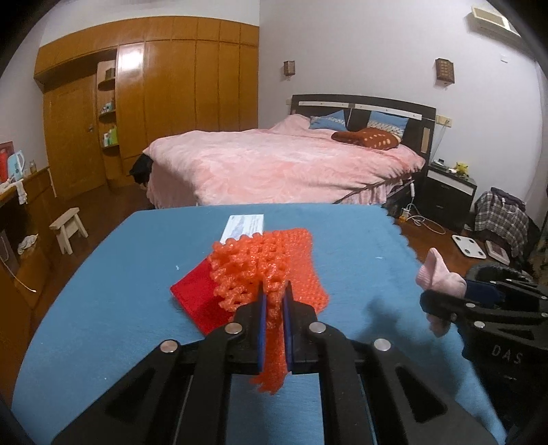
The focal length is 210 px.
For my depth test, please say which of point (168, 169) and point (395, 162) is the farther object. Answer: Point (395, 162), it's more distant.
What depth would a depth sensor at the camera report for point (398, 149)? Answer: I'd estimate 1.433 meters.
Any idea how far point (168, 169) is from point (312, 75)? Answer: About 2.479 meters, straight-line.
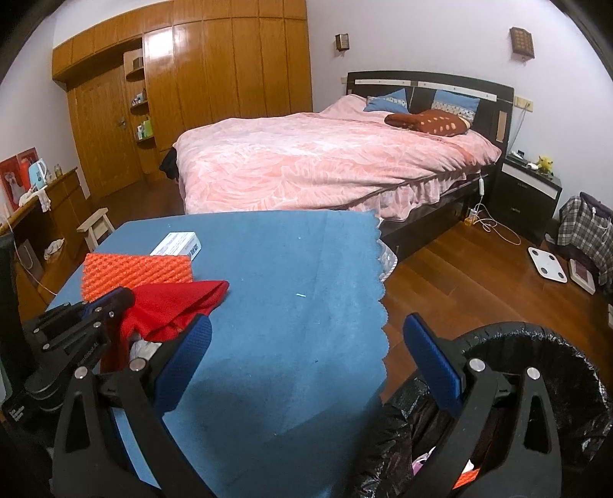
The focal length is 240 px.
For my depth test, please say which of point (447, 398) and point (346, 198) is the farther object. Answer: Point (346, 198), it's more distant.
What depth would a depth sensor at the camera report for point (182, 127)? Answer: I'd estimate 2.290 meters.
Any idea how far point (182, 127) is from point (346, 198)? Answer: About 2.694 meters, straight-line.
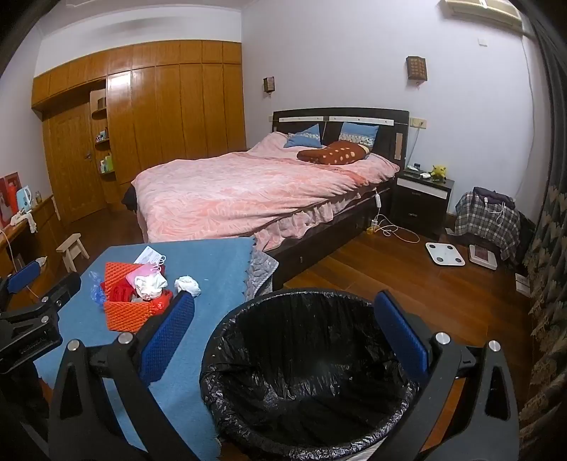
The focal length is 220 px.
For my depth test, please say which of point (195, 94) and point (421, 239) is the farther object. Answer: Point (195, 94), it's more distant.
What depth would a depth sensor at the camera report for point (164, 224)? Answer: I'd estimate 0.767 meters.
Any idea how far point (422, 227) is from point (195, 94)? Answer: About 3.456 meters, straight-line.
